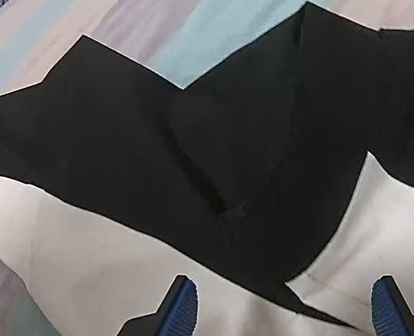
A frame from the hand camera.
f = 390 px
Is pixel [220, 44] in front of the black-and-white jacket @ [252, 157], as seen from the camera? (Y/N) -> N
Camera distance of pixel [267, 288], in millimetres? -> That's 196 millimetres.
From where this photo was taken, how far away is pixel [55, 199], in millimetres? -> Its depth is about 316 millimetres.
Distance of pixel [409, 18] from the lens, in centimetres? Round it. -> Roughly 27 centimetres.
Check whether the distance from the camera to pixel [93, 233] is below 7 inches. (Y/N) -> N
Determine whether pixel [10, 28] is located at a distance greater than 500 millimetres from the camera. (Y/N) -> Y
